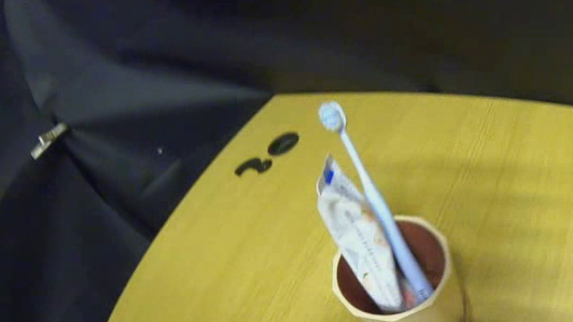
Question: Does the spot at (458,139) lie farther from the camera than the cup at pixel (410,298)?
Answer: yes

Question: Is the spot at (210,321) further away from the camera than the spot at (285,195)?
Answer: no

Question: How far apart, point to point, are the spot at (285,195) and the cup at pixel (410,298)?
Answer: 35.3 centimeters

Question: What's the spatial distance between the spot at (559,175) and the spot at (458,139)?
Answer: 16.9 centimeters

